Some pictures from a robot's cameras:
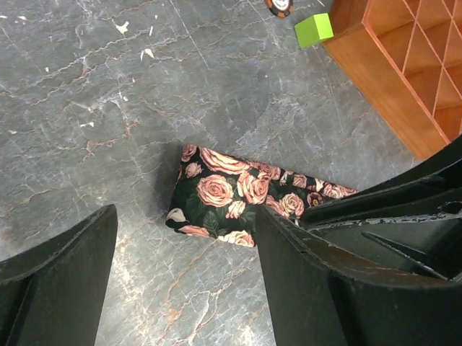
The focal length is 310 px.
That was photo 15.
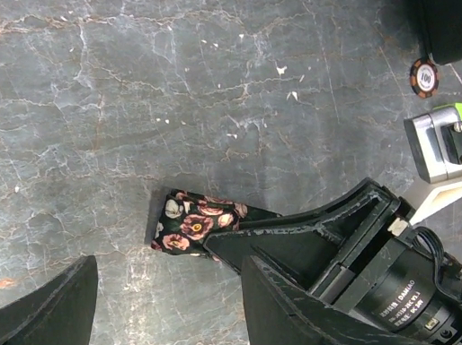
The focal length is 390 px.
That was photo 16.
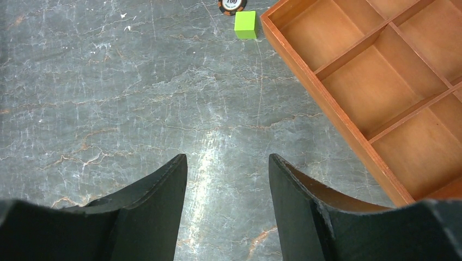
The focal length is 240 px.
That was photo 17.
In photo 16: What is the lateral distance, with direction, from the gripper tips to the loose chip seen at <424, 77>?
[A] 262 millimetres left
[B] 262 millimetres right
[B] 262 millimetres right
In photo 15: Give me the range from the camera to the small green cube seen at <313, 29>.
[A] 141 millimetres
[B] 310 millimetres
[B] 310 millimetres
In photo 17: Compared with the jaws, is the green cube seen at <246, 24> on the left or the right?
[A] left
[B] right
[B] right
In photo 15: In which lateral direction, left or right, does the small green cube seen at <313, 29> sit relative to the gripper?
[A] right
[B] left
[A] right
